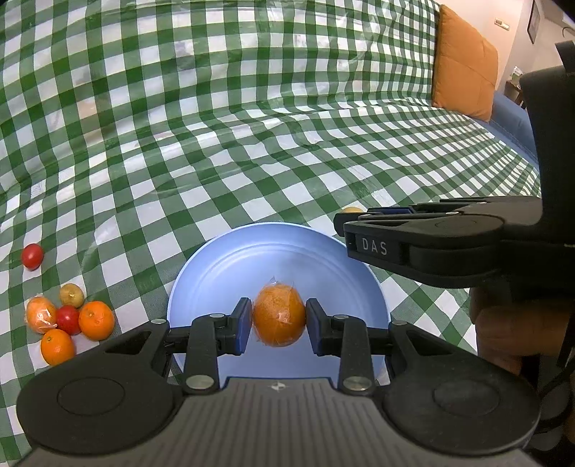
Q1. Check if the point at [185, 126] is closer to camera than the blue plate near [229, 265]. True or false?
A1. False

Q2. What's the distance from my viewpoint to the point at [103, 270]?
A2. 20.6 centimetres

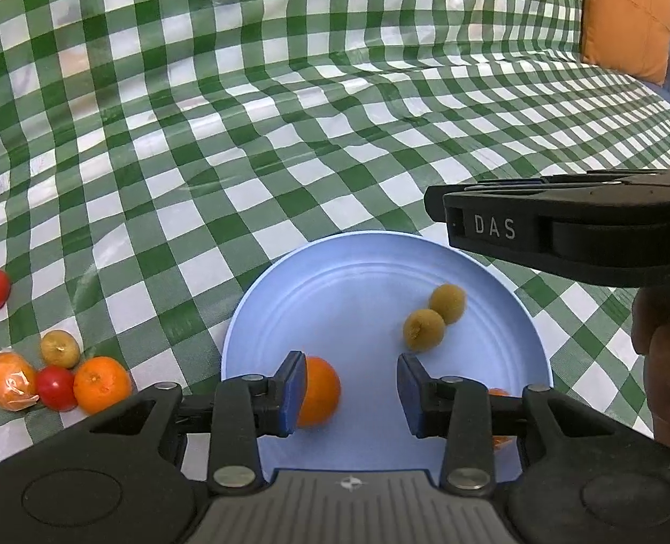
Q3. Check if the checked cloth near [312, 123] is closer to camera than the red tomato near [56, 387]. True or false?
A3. False

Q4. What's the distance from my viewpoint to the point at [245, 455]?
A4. 6.7 centimetres

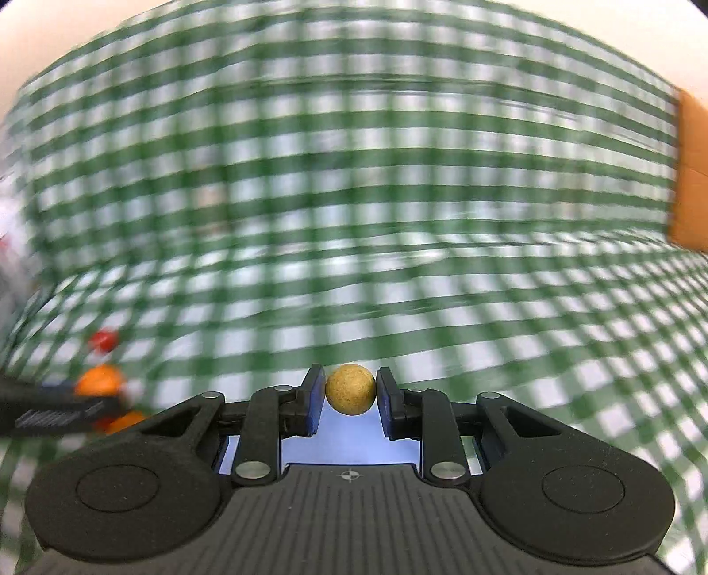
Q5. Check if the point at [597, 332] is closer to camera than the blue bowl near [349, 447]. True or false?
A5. False

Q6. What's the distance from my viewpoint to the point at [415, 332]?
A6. 32.4 centimetres

